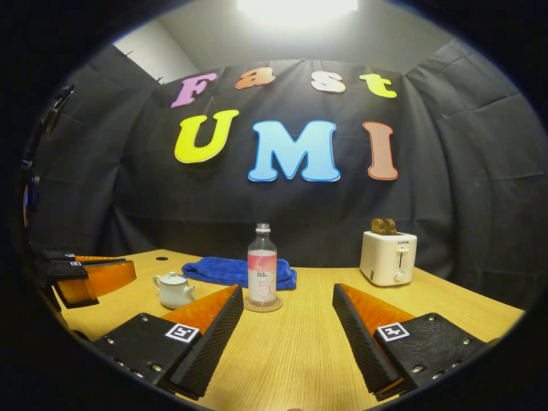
* **farther from lens, the point at column 351, row 190 or the bottle seen at column 262, row 265:** point at column 351, row 190
* **extra depth of the point at column 201, row 261 over the point at column 374, row 310 (centimeters):** 47.7
* **how much farther the point at column 262, row 129 is than the point at column 212, row 324 (centimeters):** 66.1
